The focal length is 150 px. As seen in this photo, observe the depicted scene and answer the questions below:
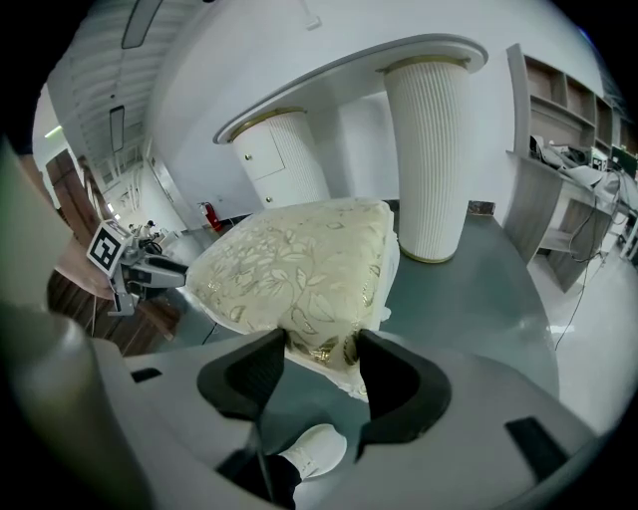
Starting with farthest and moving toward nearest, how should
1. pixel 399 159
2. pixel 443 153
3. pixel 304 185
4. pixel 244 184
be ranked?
pixel 244 184
pixel 304 185
pixel 399 159
pixel 443 153

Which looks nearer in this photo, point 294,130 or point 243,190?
point 294,130

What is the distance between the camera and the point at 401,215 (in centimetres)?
58.9

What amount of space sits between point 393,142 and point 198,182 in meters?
2.268

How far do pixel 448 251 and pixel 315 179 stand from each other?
2.265 feet

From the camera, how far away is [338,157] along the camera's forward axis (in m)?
0.863

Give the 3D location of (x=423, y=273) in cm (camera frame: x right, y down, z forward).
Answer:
(41.5, 7.3, 53.6)

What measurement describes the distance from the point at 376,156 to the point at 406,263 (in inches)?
25.60

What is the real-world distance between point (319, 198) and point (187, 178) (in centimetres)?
226.9

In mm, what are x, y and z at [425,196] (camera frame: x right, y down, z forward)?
(353, -197, 427)

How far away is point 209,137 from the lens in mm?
1059

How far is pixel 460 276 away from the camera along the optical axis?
468mm

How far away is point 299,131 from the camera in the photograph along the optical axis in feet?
1.807

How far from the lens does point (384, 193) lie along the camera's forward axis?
90.9 centimetres

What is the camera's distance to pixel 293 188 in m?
0.672

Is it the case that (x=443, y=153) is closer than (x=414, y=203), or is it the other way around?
(x=443, y=153)

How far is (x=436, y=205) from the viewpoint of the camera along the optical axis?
1.378 feet

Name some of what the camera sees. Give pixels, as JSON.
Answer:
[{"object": "cushion", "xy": [299, 263]}, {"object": "white dressing table", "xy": [398, 56]}]
